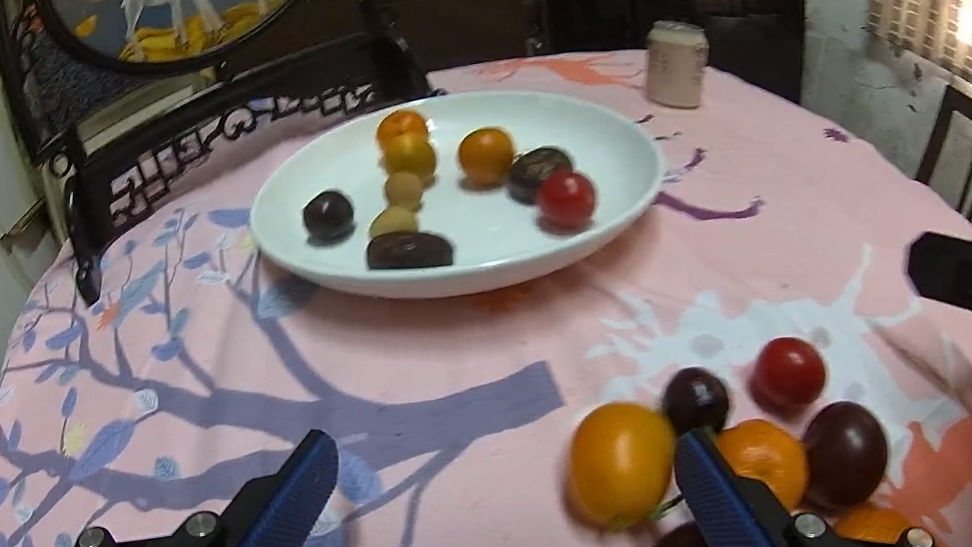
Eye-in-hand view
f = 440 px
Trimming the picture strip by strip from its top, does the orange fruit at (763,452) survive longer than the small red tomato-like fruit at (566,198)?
yes
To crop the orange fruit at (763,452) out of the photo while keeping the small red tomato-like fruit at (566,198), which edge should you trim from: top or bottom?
bottom
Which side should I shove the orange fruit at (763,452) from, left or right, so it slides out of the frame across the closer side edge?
left
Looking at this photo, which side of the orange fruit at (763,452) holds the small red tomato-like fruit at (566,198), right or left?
left
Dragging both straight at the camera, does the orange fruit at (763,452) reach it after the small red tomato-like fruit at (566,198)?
no
